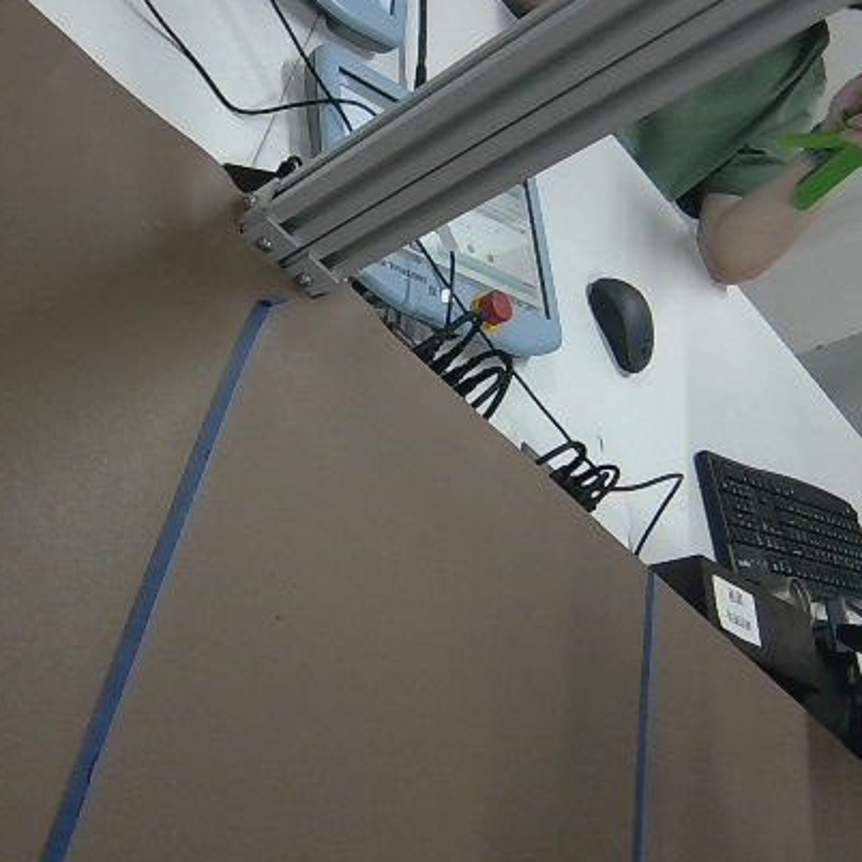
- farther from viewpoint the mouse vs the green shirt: the green shirt
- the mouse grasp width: 57 millimetres
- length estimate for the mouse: 100 millimetres
